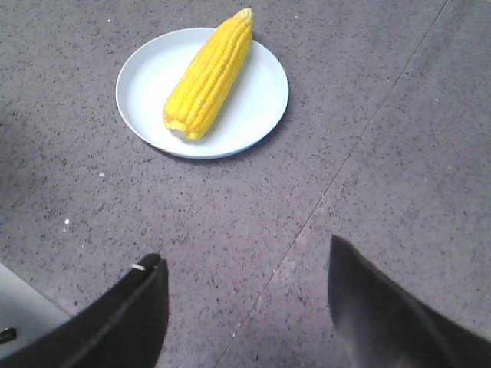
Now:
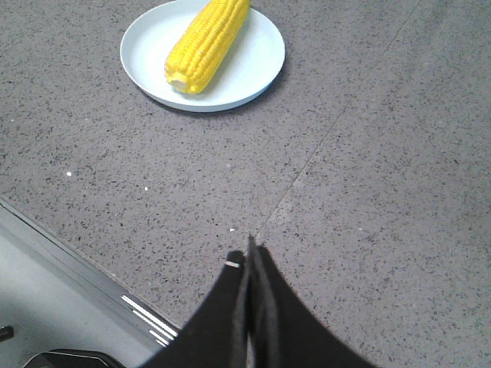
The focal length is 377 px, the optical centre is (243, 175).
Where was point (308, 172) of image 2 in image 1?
[311, 227]
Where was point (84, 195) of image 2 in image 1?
[80, 255]
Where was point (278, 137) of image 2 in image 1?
[280, 186]
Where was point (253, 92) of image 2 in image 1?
[255, 136]
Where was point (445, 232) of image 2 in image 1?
[452, 295]
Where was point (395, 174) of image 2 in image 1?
[402, 228]
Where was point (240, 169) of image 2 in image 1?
[241, 223]
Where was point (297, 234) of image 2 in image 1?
[300, 298]
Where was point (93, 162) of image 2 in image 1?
[89, 217]
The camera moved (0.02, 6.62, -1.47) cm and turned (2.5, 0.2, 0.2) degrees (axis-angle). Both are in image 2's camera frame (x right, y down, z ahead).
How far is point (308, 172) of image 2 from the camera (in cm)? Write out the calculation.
Same point in image 1: (311, 227)
Lens distortion: small
Corrected for the turn = (311, 227) rotated by (-2.5, -0.2, -0.2) degrees = (310, 244)
Disparity in y = 244 - 172 = 72 px
Pixels from centre = 244 - 175 = 69 px
Depth = (focal length * move down - pixels from centre * move ahead) / disparity = (377 * 6.62 - 69 * (-1.47)) / 72 = (2495.74 - (-101.43)) / 72 = 2597.17 / 72 = 36.1 cm
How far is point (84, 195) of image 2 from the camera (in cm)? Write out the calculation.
Same point in image 1: (80, 255)
Lens distortion: small
Corrected for the turn = (80, 255) rotated by (-2.5, -0.2, -0.2) degrees = (77, 273)
Disparity in y = 273 - 195 = 78 px
Pixels from centre = 273 - 175 = 98 px
Depth = (focal length * move down - pixels from centre * move ahead) / disparity = (377 * 6.62 - 98 * (-1.47)) / 78 = (2495.74 - (-144.06)) / 78 = 2639.8 / 78 = 33.8 cm
